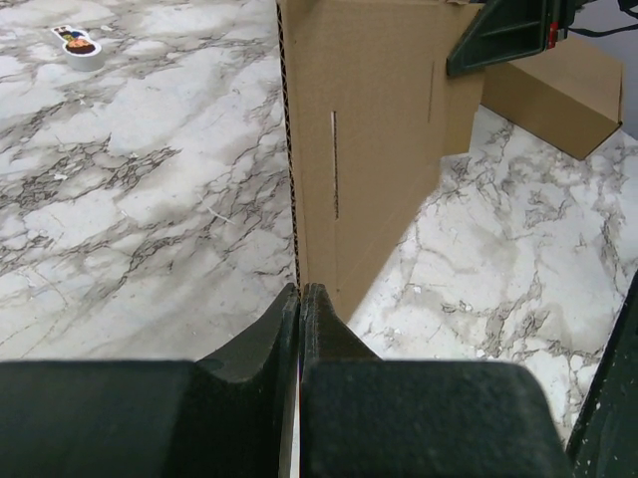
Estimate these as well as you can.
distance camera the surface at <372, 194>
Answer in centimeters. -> 21.6 cm
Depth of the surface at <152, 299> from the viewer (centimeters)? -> 26.0 cm
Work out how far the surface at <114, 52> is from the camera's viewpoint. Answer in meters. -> 0.383 m
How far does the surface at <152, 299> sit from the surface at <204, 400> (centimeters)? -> 24.7 cm
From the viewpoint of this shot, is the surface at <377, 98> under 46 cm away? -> Yes
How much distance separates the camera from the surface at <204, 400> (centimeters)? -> 3.6 cm
